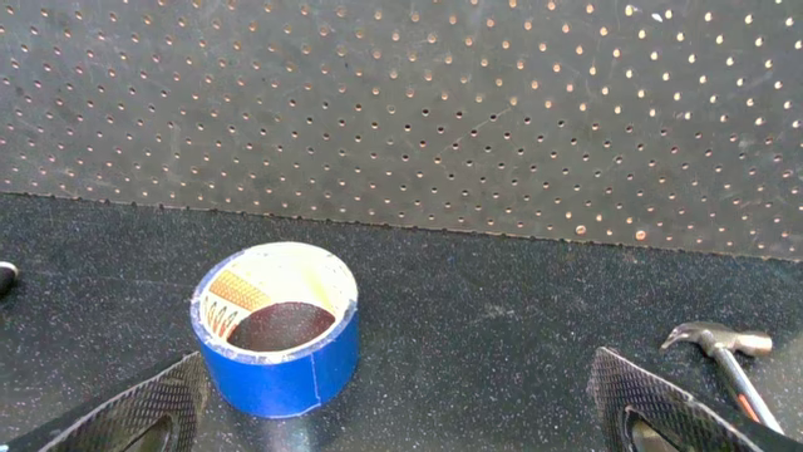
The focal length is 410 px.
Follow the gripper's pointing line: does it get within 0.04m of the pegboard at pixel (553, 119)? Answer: no
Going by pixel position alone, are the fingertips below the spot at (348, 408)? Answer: no
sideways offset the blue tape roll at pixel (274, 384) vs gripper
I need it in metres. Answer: left by 0.069m
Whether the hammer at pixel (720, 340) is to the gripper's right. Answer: yes
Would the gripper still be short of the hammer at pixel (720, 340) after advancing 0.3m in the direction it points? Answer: no
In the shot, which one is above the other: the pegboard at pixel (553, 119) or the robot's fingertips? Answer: the pegboard at pixel (553, 119)
